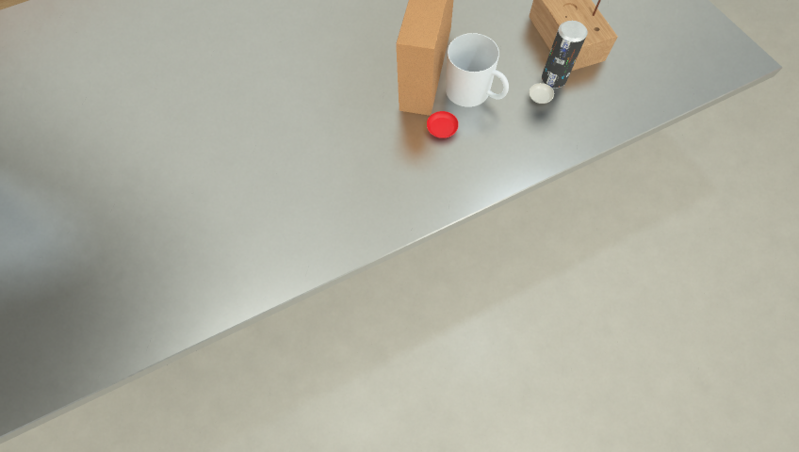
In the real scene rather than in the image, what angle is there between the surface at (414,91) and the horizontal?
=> 90 degrees
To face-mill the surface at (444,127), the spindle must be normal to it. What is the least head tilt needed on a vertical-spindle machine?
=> 0 degrees
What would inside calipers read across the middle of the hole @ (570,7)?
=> 3.0 cm
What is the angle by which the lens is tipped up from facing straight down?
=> 24 degrees
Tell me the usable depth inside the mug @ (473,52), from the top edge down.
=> 10.1 cm
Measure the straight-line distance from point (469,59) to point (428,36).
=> 19.3 cm
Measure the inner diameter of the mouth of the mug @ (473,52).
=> 9.6 cm
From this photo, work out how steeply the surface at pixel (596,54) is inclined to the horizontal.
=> 90 degrees
